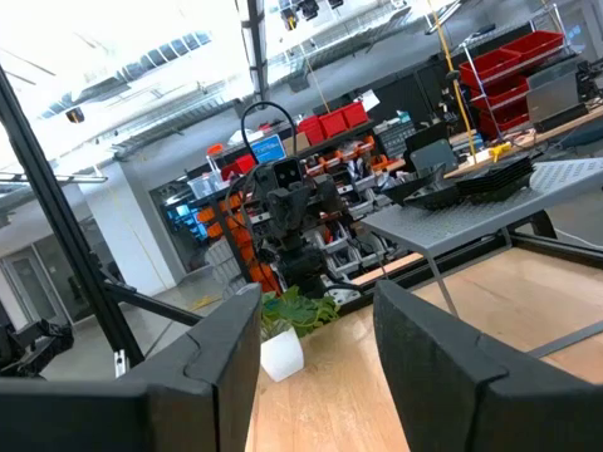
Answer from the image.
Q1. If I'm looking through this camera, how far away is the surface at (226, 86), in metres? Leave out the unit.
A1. 4.530

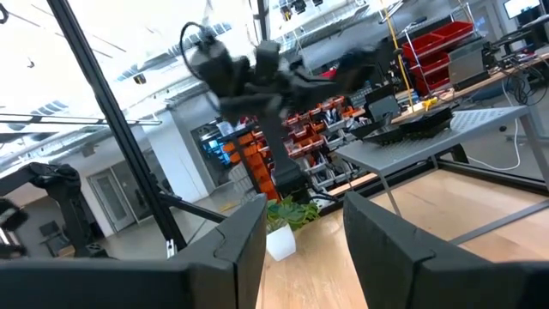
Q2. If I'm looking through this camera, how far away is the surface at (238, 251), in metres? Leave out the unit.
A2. 0.062

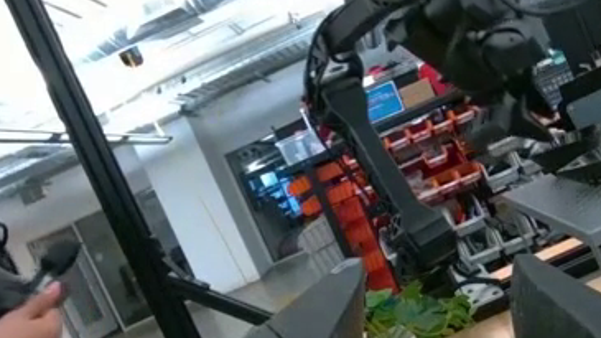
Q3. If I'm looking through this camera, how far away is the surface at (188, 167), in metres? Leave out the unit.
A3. 5.111

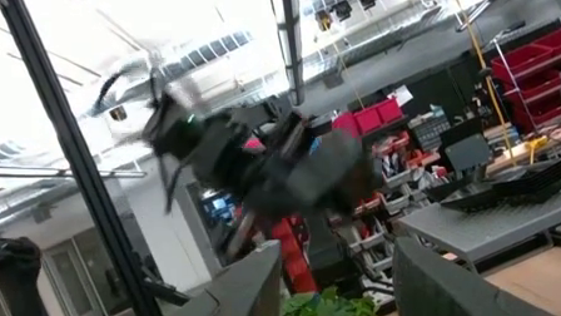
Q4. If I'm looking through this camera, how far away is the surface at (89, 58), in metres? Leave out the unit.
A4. 3.590

